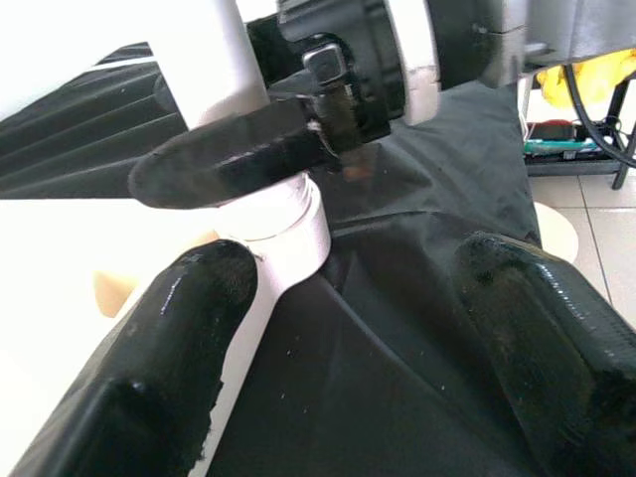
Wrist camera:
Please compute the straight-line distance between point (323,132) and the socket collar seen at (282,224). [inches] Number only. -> 2.9
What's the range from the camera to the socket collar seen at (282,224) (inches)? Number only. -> 7.6
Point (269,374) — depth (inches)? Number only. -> 7.6
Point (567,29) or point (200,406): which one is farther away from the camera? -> point (567,29)
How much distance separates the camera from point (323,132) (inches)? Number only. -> 5.0
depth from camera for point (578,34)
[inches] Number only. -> 4.9
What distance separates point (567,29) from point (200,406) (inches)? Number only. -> 5.7
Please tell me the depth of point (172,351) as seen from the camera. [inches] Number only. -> 2.5
